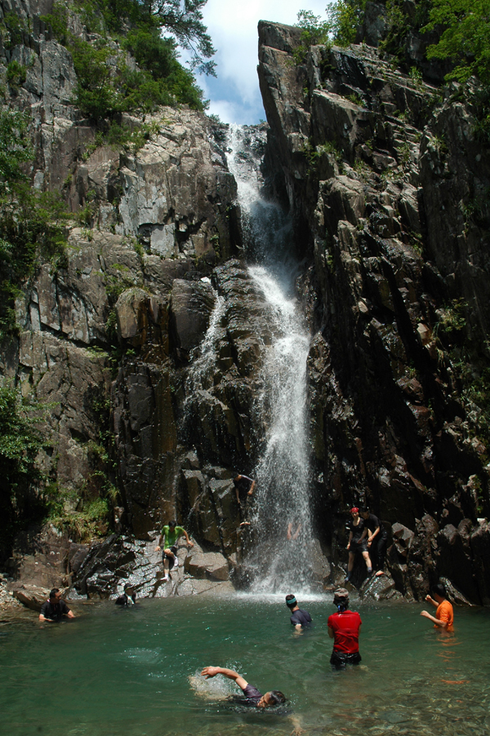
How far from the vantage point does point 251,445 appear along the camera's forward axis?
17203 millimetres

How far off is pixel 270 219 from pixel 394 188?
42.9 feet

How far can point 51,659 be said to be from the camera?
9.06 meters

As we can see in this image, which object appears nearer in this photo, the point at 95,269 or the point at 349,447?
the point at 349,447

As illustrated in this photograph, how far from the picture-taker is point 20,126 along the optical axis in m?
22.5

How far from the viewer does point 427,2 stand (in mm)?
22078

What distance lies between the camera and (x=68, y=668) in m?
8.56

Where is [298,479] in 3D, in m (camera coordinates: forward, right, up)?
(16.25, 1.92, -4.00)

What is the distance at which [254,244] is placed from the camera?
27484 millimetres

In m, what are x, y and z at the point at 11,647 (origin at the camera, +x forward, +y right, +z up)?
(9.88, -5.08, -6.10)

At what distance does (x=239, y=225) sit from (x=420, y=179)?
1184 centimetres

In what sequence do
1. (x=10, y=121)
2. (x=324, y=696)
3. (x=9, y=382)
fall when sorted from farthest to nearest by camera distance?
(x=10, y=121) → (x=9, y=382) → (x=324, y=696)

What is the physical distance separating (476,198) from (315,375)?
7624 mm

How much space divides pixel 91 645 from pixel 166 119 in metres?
28.6

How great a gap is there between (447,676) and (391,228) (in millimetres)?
12999

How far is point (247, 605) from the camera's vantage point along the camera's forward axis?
12523mm

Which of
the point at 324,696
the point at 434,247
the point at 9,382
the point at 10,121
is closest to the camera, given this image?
the point at 324,696

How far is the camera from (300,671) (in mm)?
7734

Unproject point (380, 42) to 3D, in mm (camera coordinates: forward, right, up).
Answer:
(24000, 7161, 17243)

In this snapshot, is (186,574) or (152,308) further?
(152,308)

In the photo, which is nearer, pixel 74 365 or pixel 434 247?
pixel 434 247

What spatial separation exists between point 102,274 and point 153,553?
13.0 metres

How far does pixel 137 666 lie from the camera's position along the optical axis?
28.1 ft
